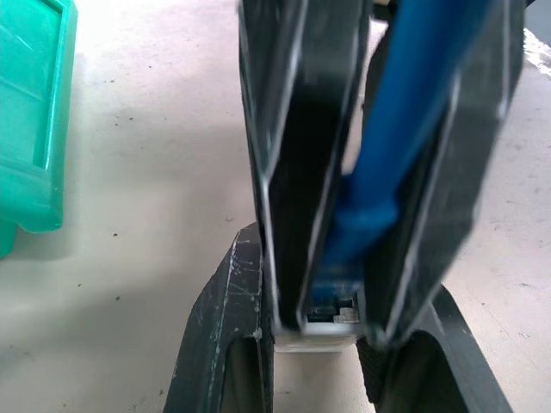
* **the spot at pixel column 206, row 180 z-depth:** 13 cm.
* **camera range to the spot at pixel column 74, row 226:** 11 cm.
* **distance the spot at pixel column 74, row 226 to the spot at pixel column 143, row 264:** 3 cm.
